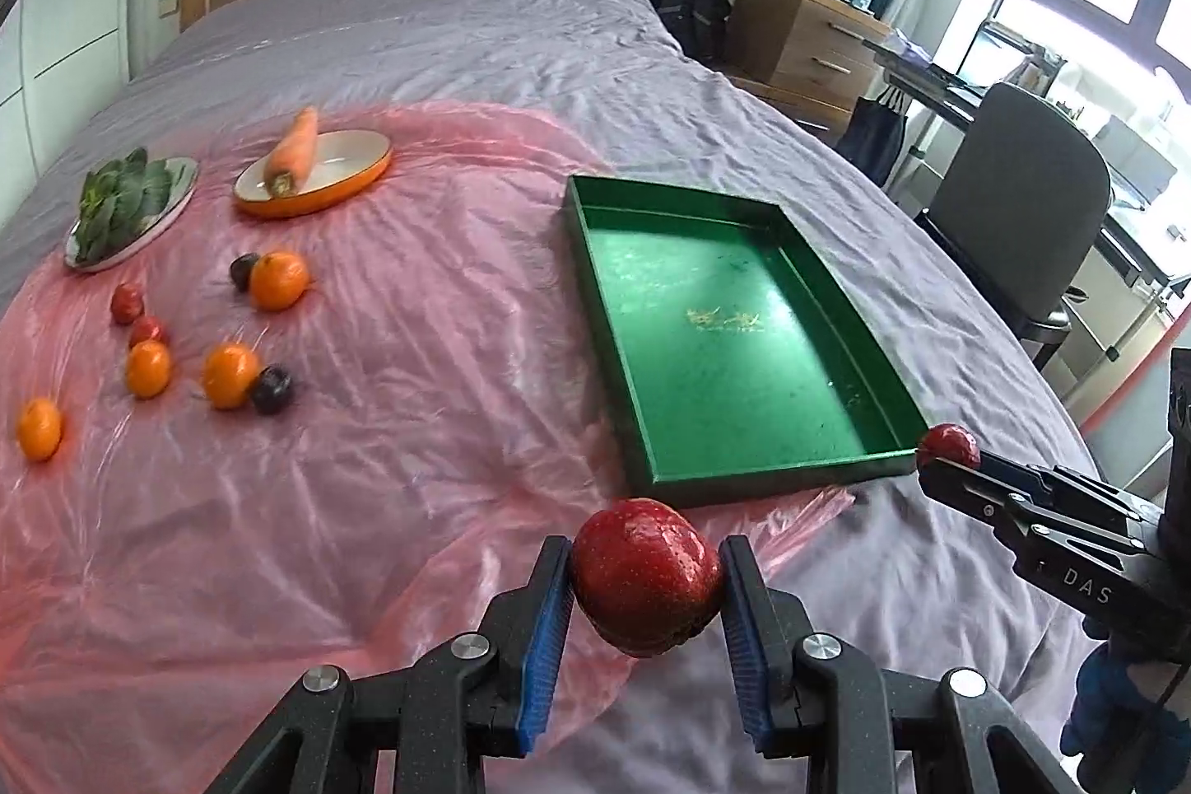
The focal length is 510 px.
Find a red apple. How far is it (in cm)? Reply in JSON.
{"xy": [645, 572], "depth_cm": 10.0}
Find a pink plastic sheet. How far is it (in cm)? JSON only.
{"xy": [398, 520], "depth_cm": 22.3}
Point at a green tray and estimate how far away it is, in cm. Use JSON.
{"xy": [746, 375], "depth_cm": 34.8}
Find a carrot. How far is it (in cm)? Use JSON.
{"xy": [289, 166], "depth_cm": 33.1}
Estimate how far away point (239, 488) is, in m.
0.206
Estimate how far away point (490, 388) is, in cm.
27.8
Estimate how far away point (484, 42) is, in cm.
74.0
